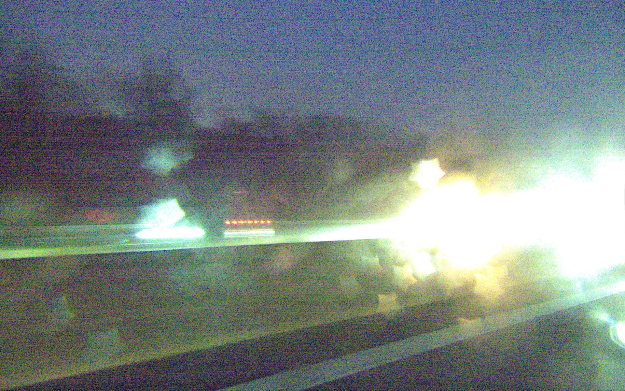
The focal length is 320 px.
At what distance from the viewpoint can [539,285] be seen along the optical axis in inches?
244

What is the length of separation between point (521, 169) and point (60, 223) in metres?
46.8

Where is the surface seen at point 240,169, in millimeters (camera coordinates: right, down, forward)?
(-7173, -2643, 31060)

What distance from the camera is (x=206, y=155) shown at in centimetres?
3091

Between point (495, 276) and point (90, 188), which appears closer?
point (495, 276)

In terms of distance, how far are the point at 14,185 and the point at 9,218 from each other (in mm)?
3903

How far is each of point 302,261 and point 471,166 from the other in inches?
1819

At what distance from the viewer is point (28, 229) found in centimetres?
1996

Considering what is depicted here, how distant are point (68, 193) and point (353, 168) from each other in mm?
34562

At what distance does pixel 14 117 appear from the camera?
28840 mm

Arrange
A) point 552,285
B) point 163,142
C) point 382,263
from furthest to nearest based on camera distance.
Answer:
point 163,142 → point 552,285 → point 382,263

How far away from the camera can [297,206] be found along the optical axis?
33.6 meters

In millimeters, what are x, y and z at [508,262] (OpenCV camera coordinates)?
(3718, 1198, 6165)

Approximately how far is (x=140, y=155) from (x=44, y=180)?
6.82 m

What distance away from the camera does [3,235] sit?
63.5 ft

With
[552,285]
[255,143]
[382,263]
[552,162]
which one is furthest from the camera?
[255,143]

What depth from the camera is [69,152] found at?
26.1m

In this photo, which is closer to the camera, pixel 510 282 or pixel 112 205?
pixel 510 282

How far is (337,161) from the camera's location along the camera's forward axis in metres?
50.9

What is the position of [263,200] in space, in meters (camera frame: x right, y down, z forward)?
(-5.17, 0.23, 32.51)

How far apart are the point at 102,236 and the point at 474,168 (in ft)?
142

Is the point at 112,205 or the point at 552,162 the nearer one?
the point at 112,205

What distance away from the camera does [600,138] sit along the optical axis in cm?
3303
